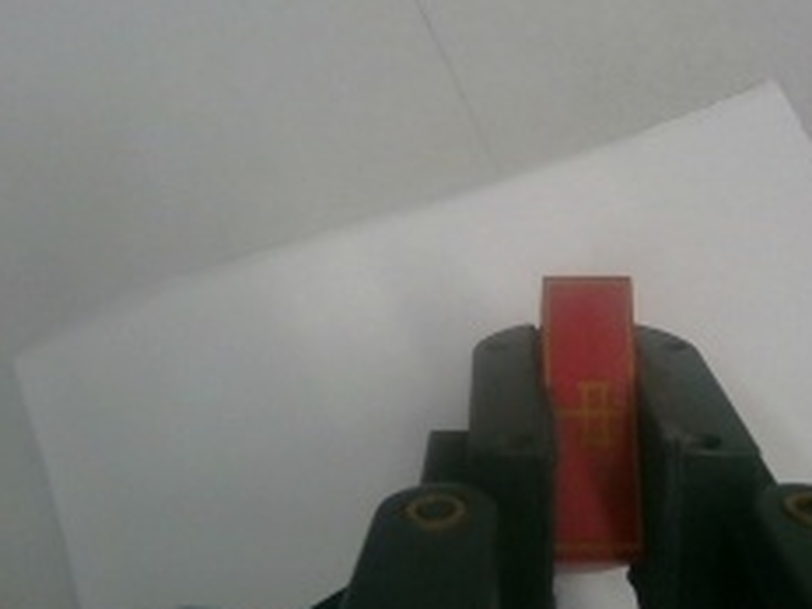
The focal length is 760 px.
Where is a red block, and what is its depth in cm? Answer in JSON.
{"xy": [586, 302], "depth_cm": 9.5}
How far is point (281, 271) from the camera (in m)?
0.13
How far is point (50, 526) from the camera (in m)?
0.12
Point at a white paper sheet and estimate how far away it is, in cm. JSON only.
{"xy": [236, 407], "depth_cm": 12.6}
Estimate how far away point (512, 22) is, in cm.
15.2
